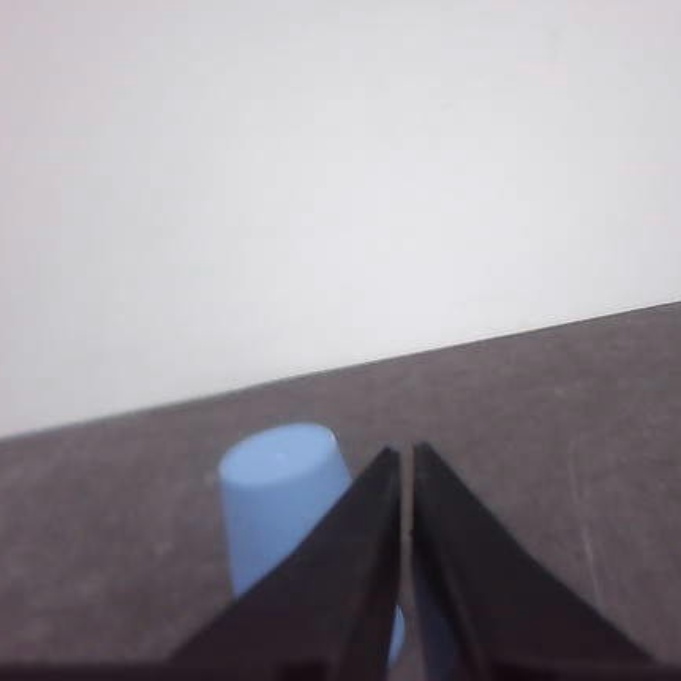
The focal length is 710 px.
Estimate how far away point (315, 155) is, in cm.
69.2
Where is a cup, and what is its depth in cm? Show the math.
Position in the image: (283, 476)
Edges: (226, 530), (334, 436)
Span in the image = sqrt((334 - 226)**2 + (530 - 436)**2) = 143 px
Actual span ~ 6.6 cm
Distance = focal length * actual span / span in the image = 710 * 6.6 / 143 = 32.8 cm
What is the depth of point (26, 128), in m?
0.67
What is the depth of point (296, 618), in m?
0.07
